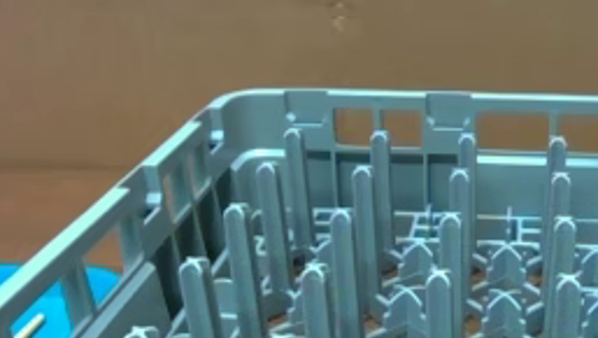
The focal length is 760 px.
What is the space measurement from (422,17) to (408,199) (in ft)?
0.488

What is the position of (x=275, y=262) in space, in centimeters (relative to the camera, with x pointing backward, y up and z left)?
(-46.4, -5.6, 1.2)

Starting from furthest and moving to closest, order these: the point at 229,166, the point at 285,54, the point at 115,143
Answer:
the point at 115,143 → the point at 285,54 → the point at 229,166

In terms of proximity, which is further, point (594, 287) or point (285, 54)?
point (285, 54)

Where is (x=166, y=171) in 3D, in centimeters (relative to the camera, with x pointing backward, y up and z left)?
(-42.2, -0.2, 6.7)

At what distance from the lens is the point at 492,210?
1.590 ft

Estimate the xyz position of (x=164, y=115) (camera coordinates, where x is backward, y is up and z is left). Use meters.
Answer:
(-0.658, 0.042, 0.105)

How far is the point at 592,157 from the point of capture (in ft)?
1.521

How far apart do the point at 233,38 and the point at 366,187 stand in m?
0.215

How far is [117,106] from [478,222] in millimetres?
328

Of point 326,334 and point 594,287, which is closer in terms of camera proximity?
point 326,334

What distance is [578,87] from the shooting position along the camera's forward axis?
55.4cm

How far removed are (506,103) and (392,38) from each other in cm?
13.9

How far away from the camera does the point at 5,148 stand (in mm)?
713

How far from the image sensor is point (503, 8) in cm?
55.0

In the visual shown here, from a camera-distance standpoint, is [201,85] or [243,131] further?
[201,85]

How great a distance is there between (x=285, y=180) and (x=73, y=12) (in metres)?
0.239

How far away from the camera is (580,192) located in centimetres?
46.3

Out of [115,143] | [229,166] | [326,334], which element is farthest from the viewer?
[115,143]

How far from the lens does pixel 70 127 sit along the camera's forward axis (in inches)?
27.04

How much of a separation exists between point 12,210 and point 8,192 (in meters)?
0.042

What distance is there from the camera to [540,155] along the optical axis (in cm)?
47.4

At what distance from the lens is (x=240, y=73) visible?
62.6 cm
